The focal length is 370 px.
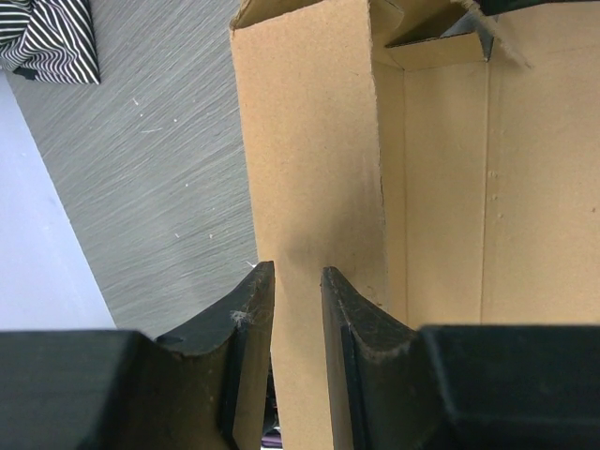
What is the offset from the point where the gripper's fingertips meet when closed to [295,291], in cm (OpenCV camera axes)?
(0.0, 1.1, 1.2)

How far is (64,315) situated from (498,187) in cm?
62.4

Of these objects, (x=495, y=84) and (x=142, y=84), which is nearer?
(x=495, y=84)

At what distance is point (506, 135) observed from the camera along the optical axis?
0.261 meters

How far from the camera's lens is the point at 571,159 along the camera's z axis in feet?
0.806

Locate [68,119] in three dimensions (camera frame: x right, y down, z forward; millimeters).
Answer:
(-321, -149, 504)

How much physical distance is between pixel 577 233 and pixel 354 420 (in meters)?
0.262

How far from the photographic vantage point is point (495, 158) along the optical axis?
0.267 m

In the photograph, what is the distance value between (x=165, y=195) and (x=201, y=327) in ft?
1.302

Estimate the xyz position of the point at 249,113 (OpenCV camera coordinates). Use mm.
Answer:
(-21, -47, 152)

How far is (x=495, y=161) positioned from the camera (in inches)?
10.53

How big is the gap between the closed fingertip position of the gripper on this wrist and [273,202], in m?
0.030

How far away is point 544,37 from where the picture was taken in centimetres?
23.7

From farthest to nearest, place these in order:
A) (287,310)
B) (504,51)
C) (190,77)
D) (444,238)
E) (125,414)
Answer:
(190,77) > (444,238) > (504,51) > (287,310) > (125,414)

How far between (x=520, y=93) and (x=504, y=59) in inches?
1.01

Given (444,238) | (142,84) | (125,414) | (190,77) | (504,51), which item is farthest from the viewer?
(142,84)

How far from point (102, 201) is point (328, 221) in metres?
0.467

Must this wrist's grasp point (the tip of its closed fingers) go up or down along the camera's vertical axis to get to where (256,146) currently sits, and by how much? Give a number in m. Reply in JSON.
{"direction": "up", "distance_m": 0.050}

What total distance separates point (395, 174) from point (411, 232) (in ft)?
0.168

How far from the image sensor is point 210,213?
41.9cm

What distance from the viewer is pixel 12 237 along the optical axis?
54.6 centimetres

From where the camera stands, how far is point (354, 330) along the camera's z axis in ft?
0.267

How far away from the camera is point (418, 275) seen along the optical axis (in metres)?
0.315

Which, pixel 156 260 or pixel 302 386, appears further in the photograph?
pixel 156 260

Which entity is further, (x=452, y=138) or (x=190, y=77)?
(x=190, y=77)

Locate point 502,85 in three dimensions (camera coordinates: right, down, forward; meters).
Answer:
(0.141, -0.099, 0.254)

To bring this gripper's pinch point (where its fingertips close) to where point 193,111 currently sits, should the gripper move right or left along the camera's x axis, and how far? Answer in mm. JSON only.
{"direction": "left", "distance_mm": 113}
